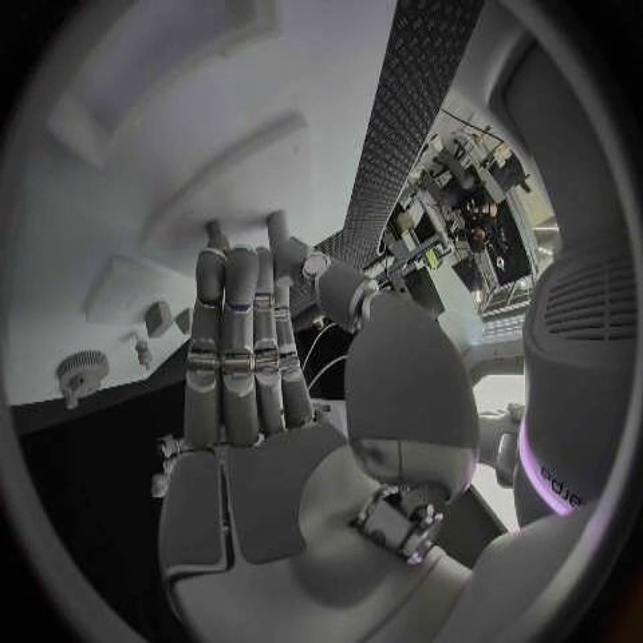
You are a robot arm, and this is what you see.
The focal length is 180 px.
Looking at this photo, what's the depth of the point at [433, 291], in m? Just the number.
1.093
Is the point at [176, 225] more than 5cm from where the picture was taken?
yes
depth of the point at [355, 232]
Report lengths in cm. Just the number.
28.4
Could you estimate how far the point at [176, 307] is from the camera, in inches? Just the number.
5.4
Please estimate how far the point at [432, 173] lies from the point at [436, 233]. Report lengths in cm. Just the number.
133.1
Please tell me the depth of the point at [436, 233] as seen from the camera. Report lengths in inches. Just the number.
40.9
